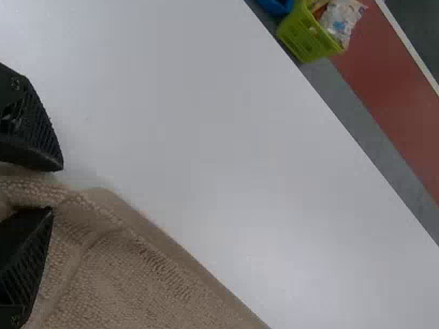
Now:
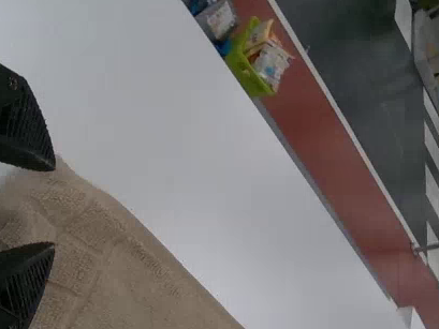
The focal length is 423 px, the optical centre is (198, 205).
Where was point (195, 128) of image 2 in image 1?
[205, 96]
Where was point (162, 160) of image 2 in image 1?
[155, 141]
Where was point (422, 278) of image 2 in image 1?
out of view
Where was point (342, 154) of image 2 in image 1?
[427, 114]
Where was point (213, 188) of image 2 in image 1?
[229, 172]
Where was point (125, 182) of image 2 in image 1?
[98, 174]
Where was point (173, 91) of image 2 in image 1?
[173, 51]
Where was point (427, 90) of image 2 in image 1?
out of view
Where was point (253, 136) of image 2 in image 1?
[289, 102]
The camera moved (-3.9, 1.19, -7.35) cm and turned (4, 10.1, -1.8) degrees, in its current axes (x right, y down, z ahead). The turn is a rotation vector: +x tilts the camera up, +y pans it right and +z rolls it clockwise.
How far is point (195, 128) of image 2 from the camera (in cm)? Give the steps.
In image 1: (205, 96)
Lens distortion: small
Without the rotation = (205, 96) rotated by (-4, -10.1, 1.8) degrees = (133, 125)
Parallax in x = 133 - 195 = -62 px
Pixels from centre = 133 - 198 = -65 px
Depth = (focal length × move right - pixels from centre × move ahead) / parallax = (423 × (-3.9) - (-65) × (-7.35)) / (-62) = (-1649.7 - 477.75) / (-62) = -2127.45 / (-62) = 34.3 cm
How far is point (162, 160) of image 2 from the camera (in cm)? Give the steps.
In image 1: (155, 141)
Lens distortion: small
Without the rotation = (155, 141) rotated by (-4, -10.1, 1.8) degrees = (80, 167)
Parallax in x = 80 - 162 = -82 px
Pixels from centre = 80 - 198 = -118 px
Depth = (focal length × move right - pixels from centre × move ahead) / parallax = (423 × (-3.9) - (-118) × (-7.35)) / (-82) = (-1649.7 - 867.3) / (-82) = -2517 / (-82) = 30.7 cm
